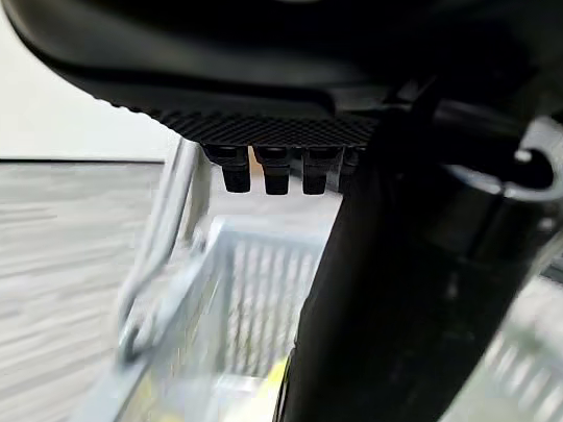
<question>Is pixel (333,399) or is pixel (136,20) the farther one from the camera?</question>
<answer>Pixel (333,399).</answer>
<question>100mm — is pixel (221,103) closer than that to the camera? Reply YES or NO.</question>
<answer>YES.</answer>
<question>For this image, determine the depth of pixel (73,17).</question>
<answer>Roughly 49mm.</answer>
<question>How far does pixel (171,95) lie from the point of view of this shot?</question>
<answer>Roughly 63mm.</answer>
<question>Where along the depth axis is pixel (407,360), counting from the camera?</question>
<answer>Roughly 63mm.</answer>
